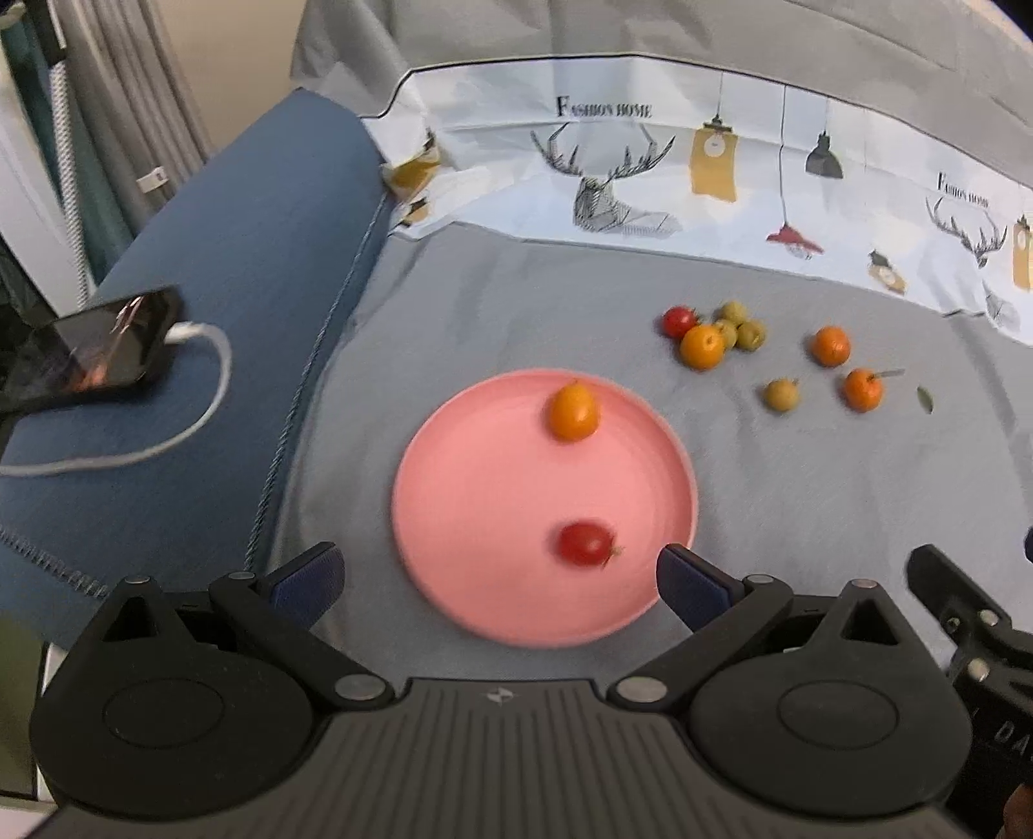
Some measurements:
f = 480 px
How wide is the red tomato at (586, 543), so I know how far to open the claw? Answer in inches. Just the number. 1.3
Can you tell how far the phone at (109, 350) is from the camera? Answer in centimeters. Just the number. 20.6
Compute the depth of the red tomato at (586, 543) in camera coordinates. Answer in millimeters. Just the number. 283
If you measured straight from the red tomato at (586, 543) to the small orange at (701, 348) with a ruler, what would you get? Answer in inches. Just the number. 7.8
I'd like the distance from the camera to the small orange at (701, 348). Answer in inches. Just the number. 14.6
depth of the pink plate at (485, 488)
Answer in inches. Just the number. 12.9
